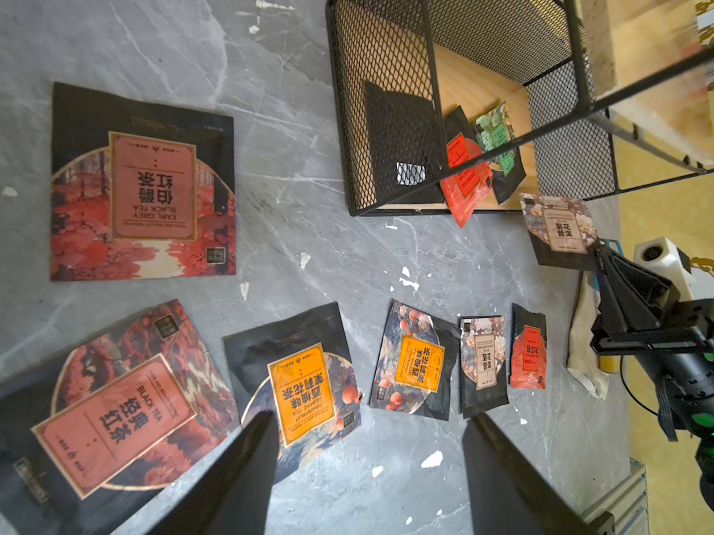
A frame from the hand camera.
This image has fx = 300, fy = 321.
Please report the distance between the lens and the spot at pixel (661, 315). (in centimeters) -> 24.7 centimeters.
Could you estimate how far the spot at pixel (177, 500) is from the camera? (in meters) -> 0.163 meters.
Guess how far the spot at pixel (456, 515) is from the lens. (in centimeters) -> 28.0 centimeters.
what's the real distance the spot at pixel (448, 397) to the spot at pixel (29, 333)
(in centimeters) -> 28.1 centimeters.
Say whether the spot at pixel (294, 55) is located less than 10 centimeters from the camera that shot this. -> No.
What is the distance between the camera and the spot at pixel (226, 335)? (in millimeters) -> 181 millimeters.
